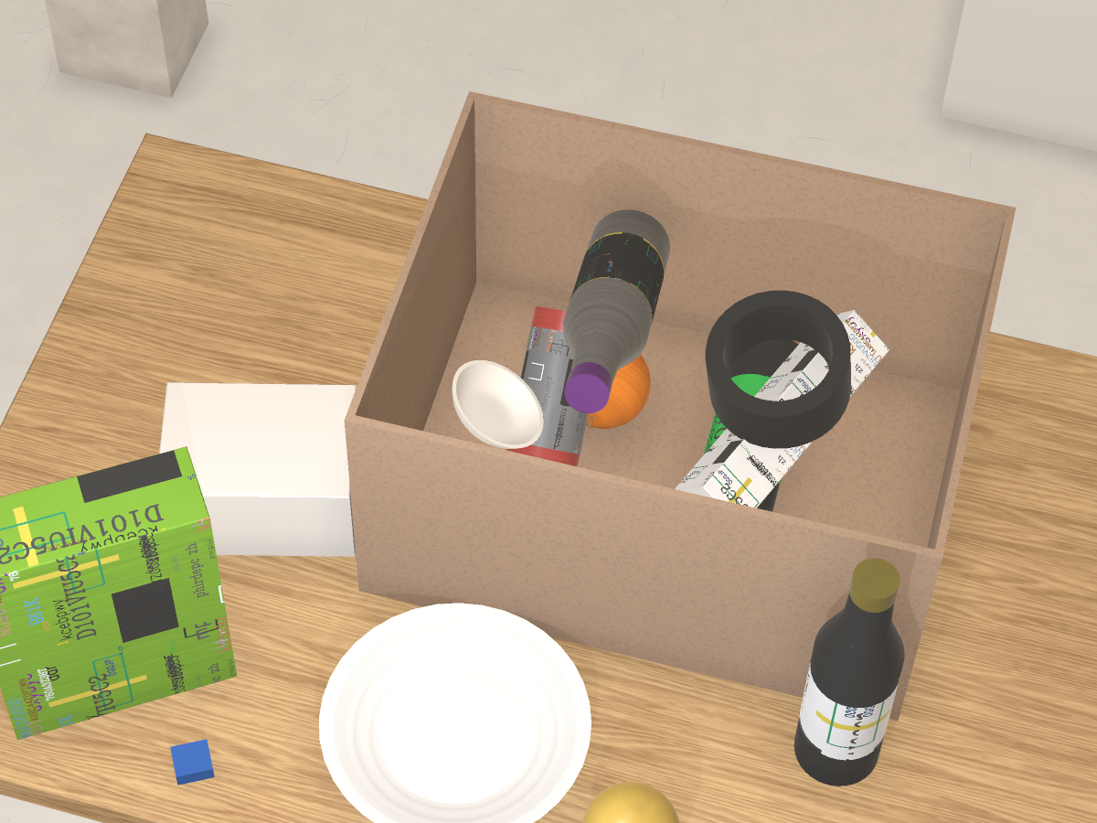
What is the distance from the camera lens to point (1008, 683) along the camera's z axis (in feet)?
6.060

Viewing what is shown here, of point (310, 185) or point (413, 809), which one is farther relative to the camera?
point (310, 185)

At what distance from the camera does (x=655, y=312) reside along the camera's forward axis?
2012 millimetres

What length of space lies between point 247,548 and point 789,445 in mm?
405

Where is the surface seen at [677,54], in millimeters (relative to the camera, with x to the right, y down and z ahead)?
(162, -448, 3232)

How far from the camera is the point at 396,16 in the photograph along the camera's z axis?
3.260 m

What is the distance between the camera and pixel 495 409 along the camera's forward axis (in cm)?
186.0

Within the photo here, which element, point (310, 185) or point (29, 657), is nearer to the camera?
point (29, 657)

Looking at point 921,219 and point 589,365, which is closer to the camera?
point 589,365

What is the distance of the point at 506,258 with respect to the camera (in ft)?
6.582

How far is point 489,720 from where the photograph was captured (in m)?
1.819

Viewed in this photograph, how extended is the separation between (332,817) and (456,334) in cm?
41.7

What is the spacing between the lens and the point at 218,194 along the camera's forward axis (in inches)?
82.35

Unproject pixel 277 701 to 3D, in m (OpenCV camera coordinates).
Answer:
(-0.192, 0.206, 1.829)

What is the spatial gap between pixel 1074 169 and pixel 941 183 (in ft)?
0.546

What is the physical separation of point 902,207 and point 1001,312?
1.206 metres

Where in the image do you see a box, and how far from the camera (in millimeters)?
[267,464], 1846 millimeters

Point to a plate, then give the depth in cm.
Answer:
(454, 719), 181.9 cm

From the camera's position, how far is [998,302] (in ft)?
9.902
